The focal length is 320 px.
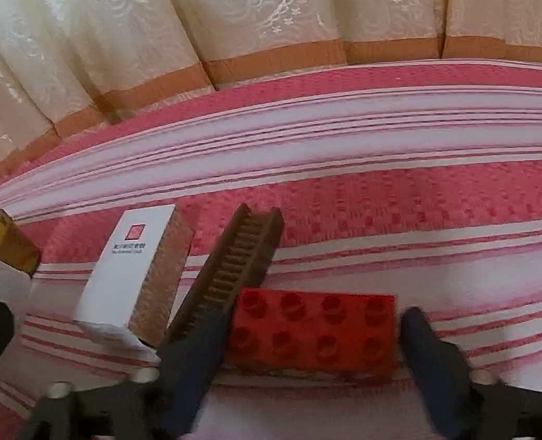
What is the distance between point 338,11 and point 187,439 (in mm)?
363

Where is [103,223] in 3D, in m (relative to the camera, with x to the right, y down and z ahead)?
(-0.131, 0.002, 0.226)

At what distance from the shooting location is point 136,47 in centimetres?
29.7

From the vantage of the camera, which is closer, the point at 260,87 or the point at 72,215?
the point at 72,215

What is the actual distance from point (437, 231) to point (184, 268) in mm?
136

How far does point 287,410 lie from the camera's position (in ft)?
0.357

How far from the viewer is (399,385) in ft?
0.340

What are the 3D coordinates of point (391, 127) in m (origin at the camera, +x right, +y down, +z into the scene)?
(0.086, -0.068, 0.215)

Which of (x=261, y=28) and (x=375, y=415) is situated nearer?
(x=375, y=415)

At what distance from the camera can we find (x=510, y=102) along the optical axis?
20.9 cm

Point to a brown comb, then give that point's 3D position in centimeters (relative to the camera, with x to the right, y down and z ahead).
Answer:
(236, 271), at (-1.6, 2.4, 14.6)

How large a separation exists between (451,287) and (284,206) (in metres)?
0.102

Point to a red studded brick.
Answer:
(314, 334)

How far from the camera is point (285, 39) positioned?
299 mm

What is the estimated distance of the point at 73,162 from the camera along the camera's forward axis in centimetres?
33.5

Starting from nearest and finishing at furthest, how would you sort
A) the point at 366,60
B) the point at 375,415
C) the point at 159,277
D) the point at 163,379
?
the point at 163,379, the point at 375,415, the point at 159,277, the point at 366,60

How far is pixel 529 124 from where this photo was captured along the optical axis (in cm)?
18.5

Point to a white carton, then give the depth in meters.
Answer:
[126, 271], 0.147 meters

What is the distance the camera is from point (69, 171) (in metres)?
0.322

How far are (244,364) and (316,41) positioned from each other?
0.310m
